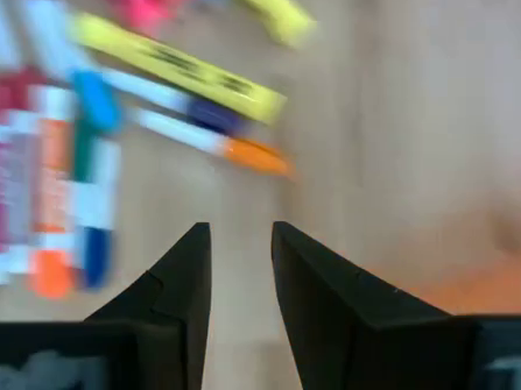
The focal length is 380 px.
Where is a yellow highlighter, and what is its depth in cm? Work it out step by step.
Pixel: (252, 99)
Opposite edges: (75, 22), (277, 111)
Size in pixels = sqrt((277 - 75)^2 + (111 - 22)^2) = 221 px
Real size: about 12.9 cm
Depth = focal length * real size / size in pixels = 380 * 12.9 / 221 = 22.2 cm
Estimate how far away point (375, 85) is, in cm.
21.5
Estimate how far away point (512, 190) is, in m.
0.21
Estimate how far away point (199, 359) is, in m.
0.08
